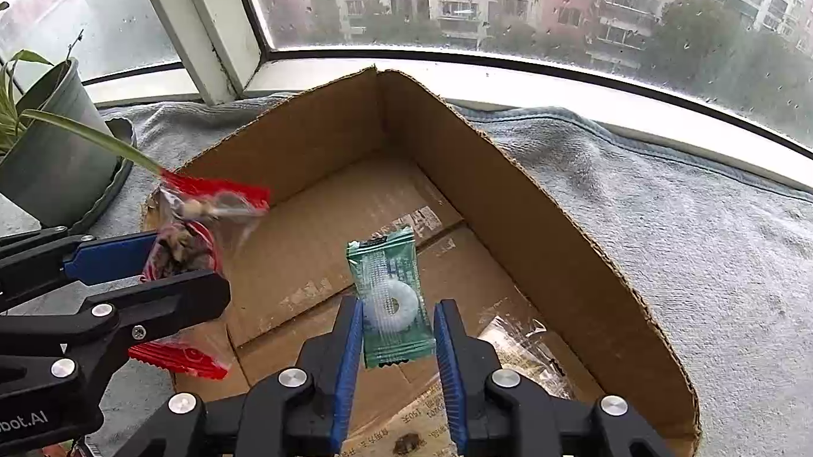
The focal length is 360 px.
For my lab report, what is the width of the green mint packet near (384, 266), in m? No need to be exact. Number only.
0.02
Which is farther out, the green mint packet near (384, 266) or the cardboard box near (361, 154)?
cardboard box
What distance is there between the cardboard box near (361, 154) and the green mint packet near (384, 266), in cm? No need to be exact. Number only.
13
